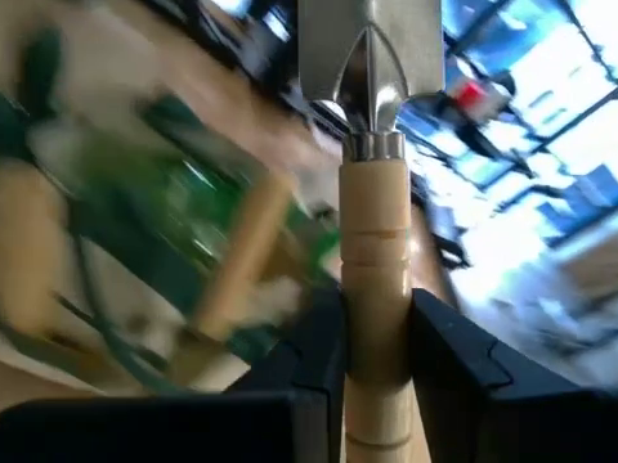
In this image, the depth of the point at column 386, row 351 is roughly 3.6 inches.
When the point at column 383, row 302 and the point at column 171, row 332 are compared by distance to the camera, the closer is the point at column 383, row 302.
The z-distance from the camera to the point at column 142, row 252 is 7.2 inches.
